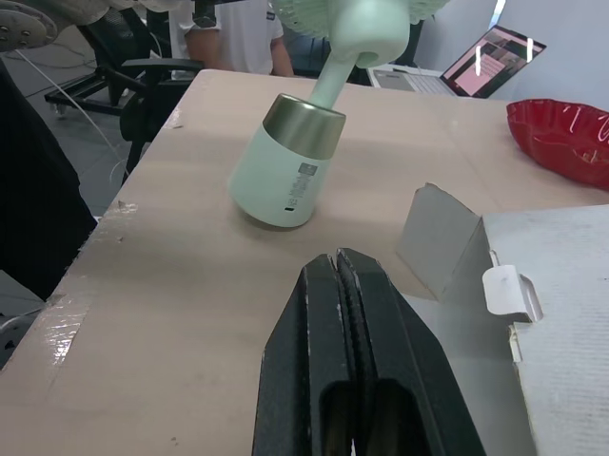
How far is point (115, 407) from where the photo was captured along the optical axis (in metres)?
0.167

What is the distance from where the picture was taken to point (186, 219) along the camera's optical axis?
283 millimetres

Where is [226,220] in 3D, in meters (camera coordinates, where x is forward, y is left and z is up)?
(0.289, 0.061, 0.008)

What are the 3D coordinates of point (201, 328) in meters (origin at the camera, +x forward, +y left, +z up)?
(0.208, 0.059, -0.055)

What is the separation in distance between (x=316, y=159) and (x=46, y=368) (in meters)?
0.192

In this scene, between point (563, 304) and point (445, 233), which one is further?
point (445, 233)

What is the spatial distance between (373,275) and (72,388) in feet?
0.554

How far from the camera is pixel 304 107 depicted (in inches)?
9.50

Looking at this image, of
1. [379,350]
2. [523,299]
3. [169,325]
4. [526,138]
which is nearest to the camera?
[379,350]

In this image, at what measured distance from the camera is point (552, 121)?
1.663 ft

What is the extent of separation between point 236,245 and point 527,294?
18.8 centimetres

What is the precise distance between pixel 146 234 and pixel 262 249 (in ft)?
0.273

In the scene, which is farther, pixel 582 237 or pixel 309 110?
pixel 309 110

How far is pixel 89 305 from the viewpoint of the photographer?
209mm

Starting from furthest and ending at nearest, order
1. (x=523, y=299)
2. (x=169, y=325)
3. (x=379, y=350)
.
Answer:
1. (x=169, y=325)
2. (x=523, y=299)
3. (x=379, y=350)

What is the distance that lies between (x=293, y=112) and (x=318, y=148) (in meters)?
0.029

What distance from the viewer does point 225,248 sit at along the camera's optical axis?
0.264 m

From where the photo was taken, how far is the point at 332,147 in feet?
0.859

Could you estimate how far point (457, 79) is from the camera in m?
1.050

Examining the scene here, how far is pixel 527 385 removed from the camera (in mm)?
114

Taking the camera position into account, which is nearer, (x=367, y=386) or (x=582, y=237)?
(x=367, y=386)

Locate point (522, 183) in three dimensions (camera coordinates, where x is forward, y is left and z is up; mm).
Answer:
(428, -251, 54)

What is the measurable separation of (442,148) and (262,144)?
298mm
